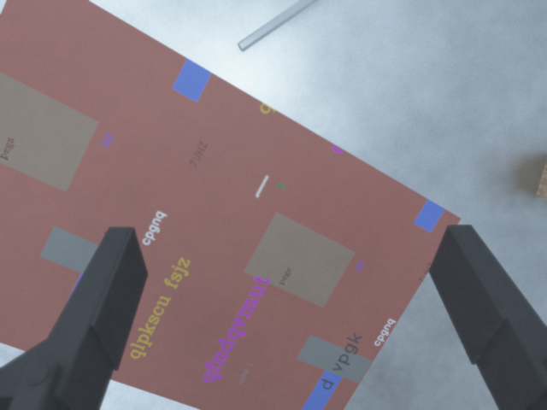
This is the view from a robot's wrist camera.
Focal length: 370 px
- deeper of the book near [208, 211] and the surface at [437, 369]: The surface at [437, 369].
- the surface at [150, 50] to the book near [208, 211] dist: 6.9 cm.
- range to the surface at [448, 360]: 24.5 cm.
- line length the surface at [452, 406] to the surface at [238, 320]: 18.3 cm.
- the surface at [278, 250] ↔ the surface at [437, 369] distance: 15.8 cm.
